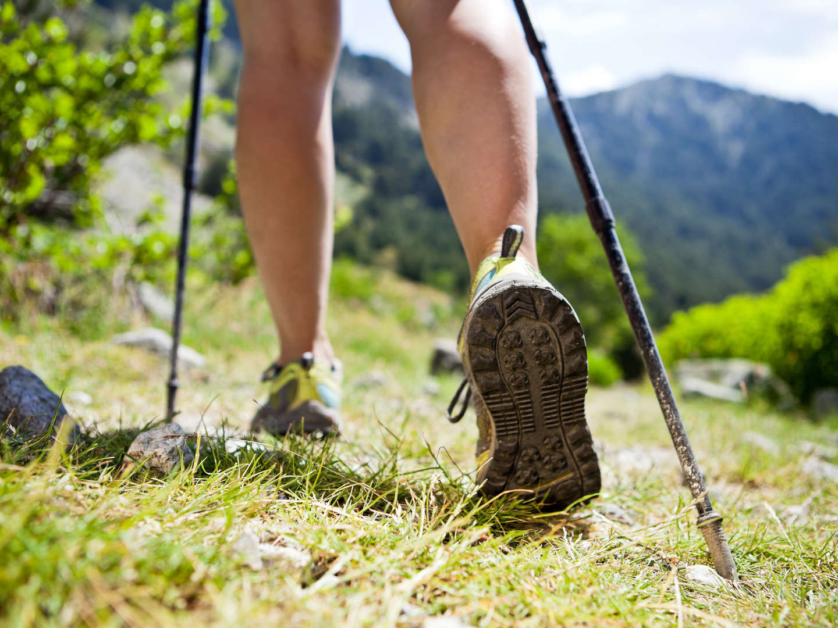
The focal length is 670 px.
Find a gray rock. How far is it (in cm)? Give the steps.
Position in the image: (733, 380)
Edge pixels: (674, 370), (790, 390)
Apparent size = sqrt((790 - 674)^2 + (390 - 370)^2) = 118 px
True size: about 57.8 cm
Depth = focal length * true size / apparent size = 670 * 57.8 / 118 = 328.2 cm
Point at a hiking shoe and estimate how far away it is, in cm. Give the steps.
Position in the image: (526, 384)
Edge pixels: (506, 230), (549, 502)
Apparent size = sqrt((549 - 506)^2 + (502 - 230)^2) = 275 px
True size: about 25.5 cm
Depth = focal length * true size / apparent size = 670 * 25.5 / 275 = 62.1 cm
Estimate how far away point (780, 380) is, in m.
2.835
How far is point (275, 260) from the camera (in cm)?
81.6
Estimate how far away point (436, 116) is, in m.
0.694
